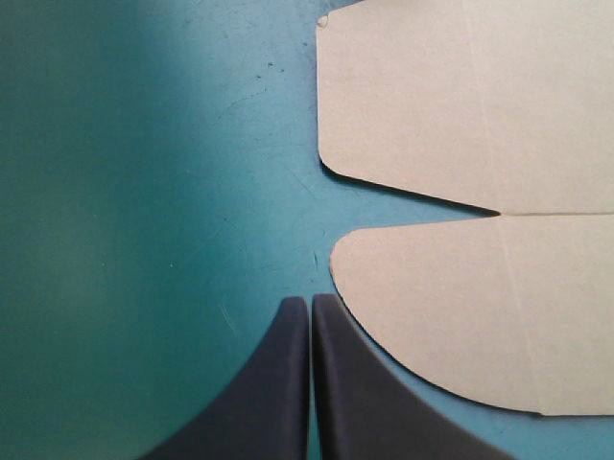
viewer distance to point column 533, row 42: 0.318 m.
d(point column 533, row 42, point column 396, row 356): 0.231 m.
point column 568, row 254 depth estimate: 0.243 m.
camera depth of point column 396, row 356: 0.223 m.
